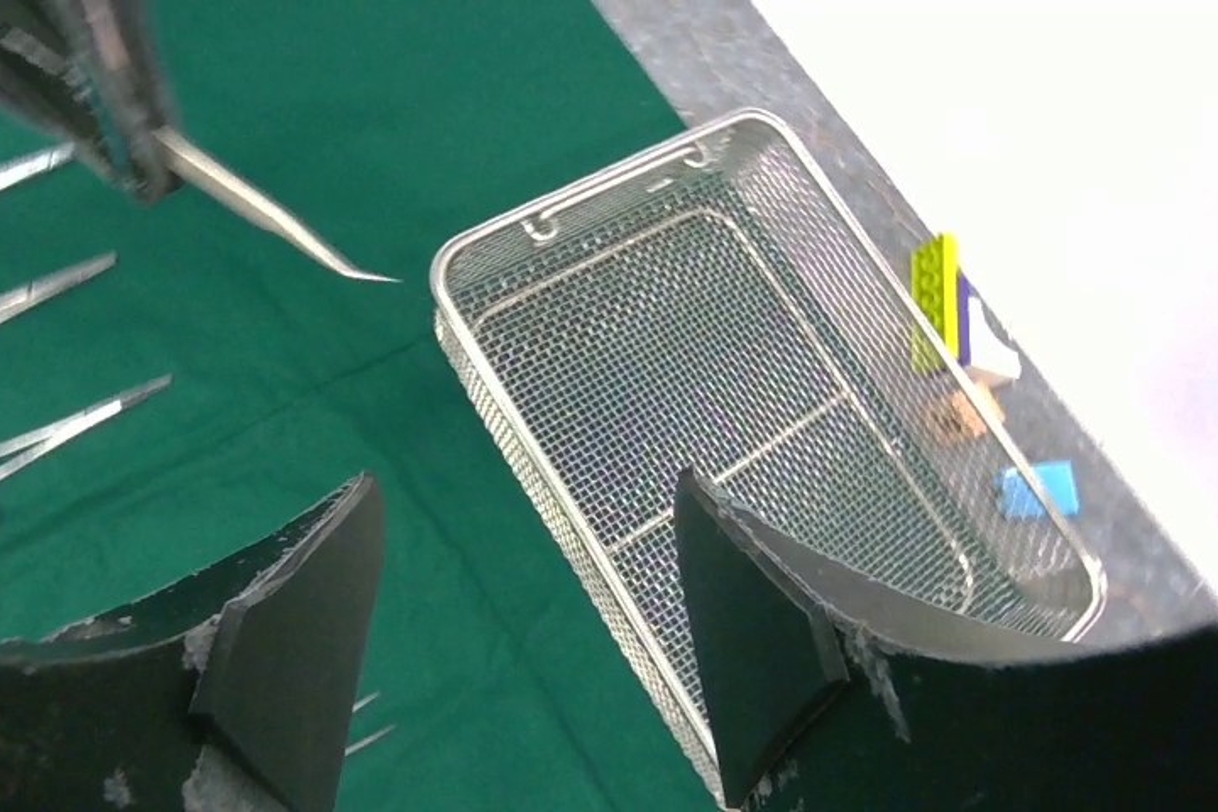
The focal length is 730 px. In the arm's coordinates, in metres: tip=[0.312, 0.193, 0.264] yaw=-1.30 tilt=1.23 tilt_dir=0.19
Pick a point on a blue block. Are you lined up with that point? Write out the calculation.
Blue block: pixel (1020, 506)
Going straight down, the gripper lands at: (424, 596)
Gap right in the image ≈ 0.367 m
Gap up in the image ≈ 0.058 m
Image right, in the arm's axes = (cos(yaw), sin(yaw)) = (cos(-1.30), sin(-1.30)) = (0.267, -0.964)
Image up, in the arm's axes = (-sin(yaw), cos(yaw)) = (0.964, 0.267)
Move = gap right × image right + gap up × image up = 0.367 × (0.267, -0.964) + 0.058 × (0.964, 0.267) = (0.154, -0.338) m
Goal = tip + move = (0.312, 0.193) + (0.154, -0.338) = (0.466, -0.145) m
Length of the move = √(0.154² + (-0.338)²) = 0.371 m
Lined up (within 0.02 m)? 0.371 ≥ 0.02, so no
